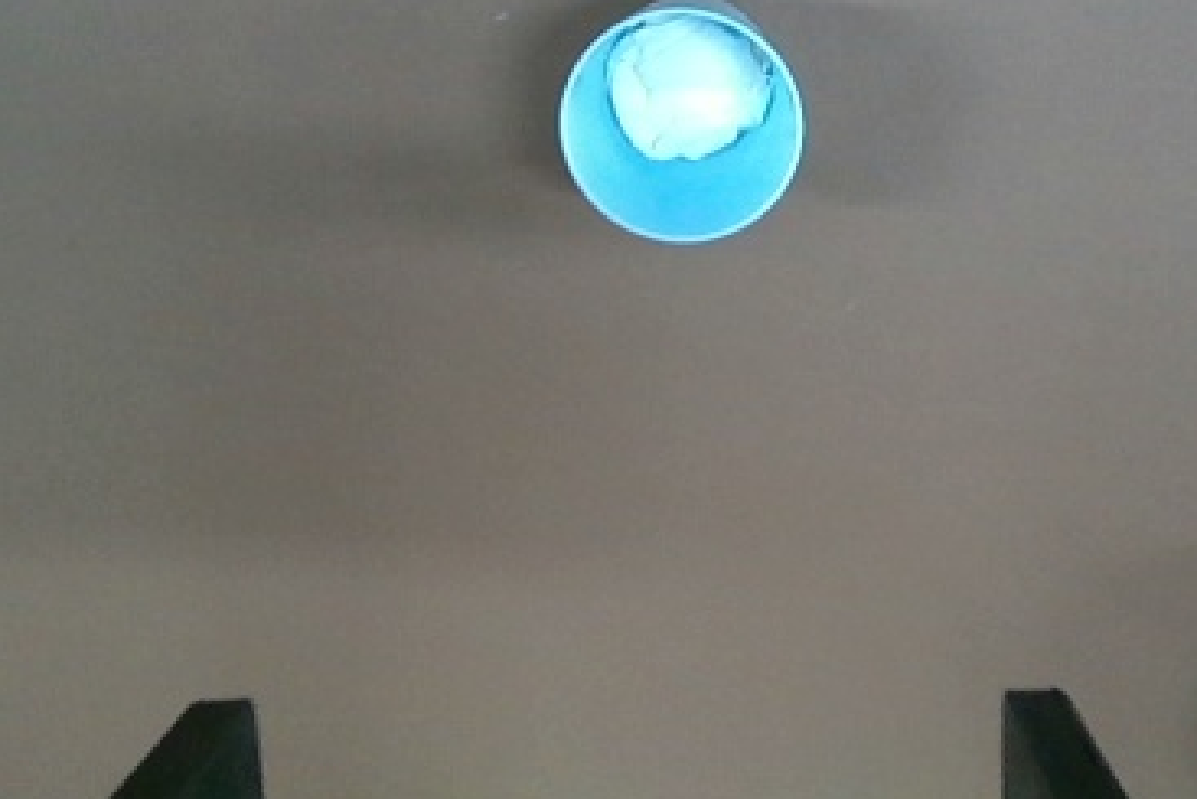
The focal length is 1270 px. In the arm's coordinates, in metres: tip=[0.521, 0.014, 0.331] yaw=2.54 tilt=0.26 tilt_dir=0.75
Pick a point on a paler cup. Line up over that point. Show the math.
Paler cup: pixel (683, 119)
Where the gripper would land: (726, 103)
Offset right in the image ≈ -0.015 m
Offset up in the image ≈ -0.006 m
Image right, in the arm's axes = (cos(yaw), sin(yaw)) = (cos(2.54), sin(2.54)) = (-0.824, 0.566)
Image up, in the arm's axes = (-sin(yaw), cos(yaw)) = (-0.566, -0.824)
Move = offset right * image right + offset up * image up = -0.015 * (-0.824, 0.566) + (-0.006) * (-0.566, -0.824) = (0.016, -0.004) m
Goal = tip + move = (0.521, 0.014) + (0.016, -0.004) = (0.537, 0.010) m
Distance to move = sqrt(0.016^2 + (-0.004)^2) = 0.016 m
Lined up to begin with (within 0.02 m)? 0.016 < 0.02, so yes
